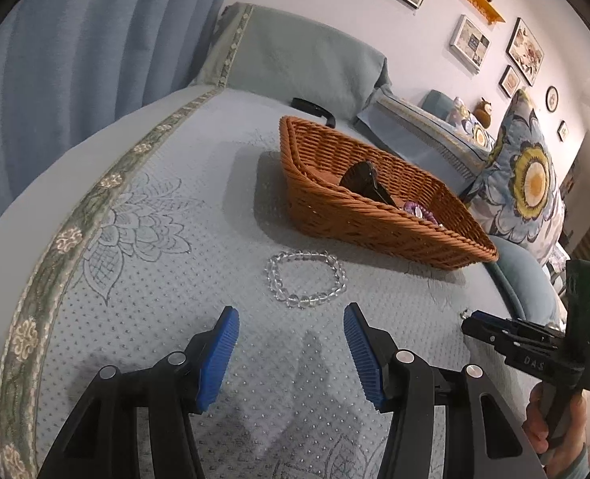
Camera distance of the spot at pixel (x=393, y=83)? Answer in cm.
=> 111.5 cm
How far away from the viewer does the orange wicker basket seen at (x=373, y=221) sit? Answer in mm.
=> 189 mm
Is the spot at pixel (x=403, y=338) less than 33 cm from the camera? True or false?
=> true
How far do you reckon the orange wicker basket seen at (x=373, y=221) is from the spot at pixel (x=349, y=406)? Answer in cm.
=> 13.6 cm
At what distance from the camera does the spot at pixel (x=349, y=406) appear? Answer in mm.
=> 115 mm
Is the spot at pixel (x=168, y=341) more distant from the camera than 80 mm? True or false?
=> true
